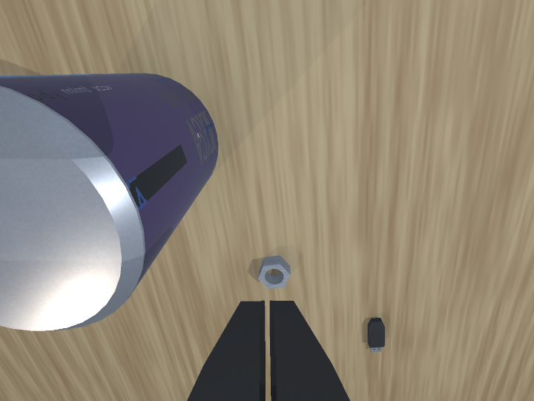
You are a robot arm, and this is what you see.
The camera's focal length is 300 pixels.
jaw alignment to the can (m; count right and down as positive): -0.041, -0.040
tool tip to the point at (144, 37) along axis (m): 0.109
fingers closest to the nut or the plug: nut
claw tip to the point at (430, 352) distance (m): 0.214
the point at (222, 286) from gripper fingertips (m): 0.138
the can z distance from camera (m): 0.069
